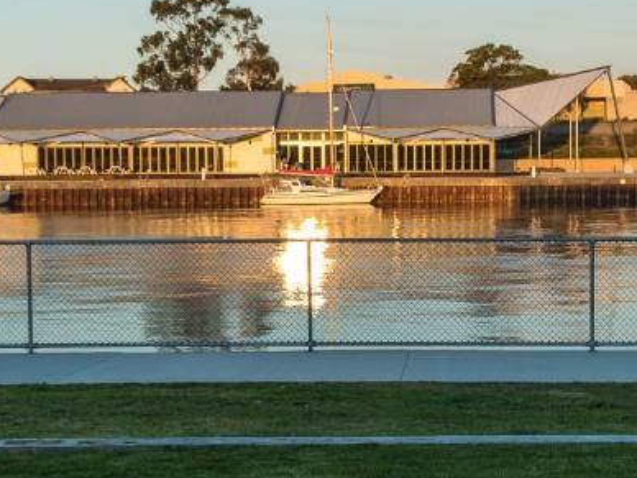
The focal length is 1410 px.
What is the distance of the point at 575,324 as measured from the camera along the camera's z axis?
20503mm

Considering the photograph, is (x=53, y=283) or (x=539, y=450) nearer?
(x=539, y=450)

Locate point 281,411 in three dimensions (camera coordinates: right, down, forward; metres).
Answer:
(-0.27, 1.28, 10.50)

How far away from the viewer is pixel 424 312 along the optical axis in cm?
2229

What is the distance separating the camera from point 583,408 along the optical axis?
1048cm

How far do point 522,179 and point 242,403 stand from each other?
64.0 m

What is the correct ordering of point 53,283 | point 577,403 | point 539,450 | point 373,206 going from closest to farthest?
point 539,450
point 577,403
point 53,283
point 373,206

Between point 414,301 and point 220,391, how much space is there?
1375 cm

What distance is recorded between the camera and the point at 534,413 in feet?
33.6

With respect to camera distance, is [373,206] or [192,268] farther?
[373,206]

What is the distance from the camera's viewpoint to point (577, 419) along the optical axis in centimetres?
992

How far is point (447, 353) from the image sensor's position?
45.1ft

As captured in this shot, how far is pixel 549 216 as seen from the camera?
62.3 metres

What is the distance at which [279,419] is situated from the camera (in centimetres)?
1012

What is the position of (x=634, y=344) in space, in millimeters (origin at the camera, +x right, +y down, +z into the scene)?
(3206, 1066, 14169)

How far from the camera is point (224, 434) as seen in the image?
31.4 feet

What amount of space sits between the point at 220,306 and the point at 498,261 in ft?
41.1

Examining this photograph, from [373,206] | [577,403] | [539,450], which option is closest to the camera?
[539,450]

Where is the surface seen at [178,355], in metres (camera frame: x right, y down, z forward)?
(-1.37, 1.14, 13.89)

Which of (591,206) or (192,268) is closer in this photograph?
(192,268)

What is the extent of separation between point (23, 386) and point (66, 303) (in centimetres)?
1388

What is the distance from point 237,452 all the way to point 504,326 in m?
11.7

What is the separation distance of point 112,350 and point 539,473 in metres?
7.68
